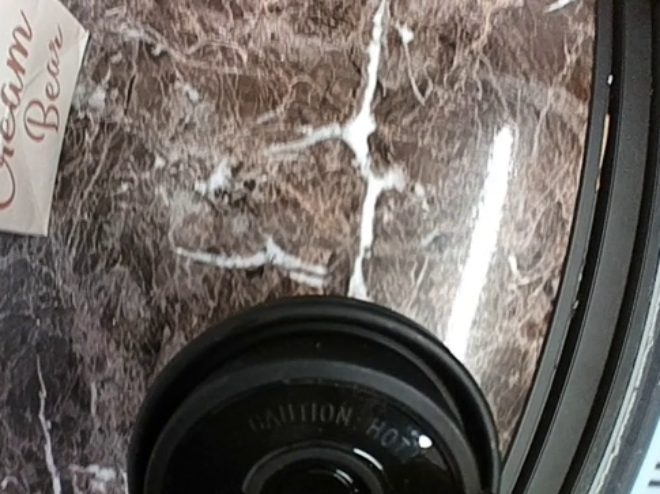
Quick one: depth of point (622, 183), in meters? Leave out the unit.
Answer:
0.21
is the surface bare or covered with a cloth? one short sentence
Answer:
The surface is bare, with no cloth on it.
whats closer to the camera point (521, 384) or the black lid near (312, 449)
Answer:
black lid near (312, 449)
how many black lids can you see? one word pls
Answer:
One
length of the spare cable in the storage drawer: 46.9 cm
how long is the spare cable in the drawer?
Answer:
46.9 cm
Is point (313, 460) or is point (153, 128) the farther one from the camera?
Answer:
point (153, 128)
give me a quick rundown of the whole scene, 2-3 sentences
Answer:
A brown marble-patterned surface with white veins fills most of the view, with a bright streak of glare on the right. A round black lid sits at the bottom, partly cut off by the frame. There's a piece of pale paper with reddish script lettering at the upper left, and a dark curved edge runs down the right side.
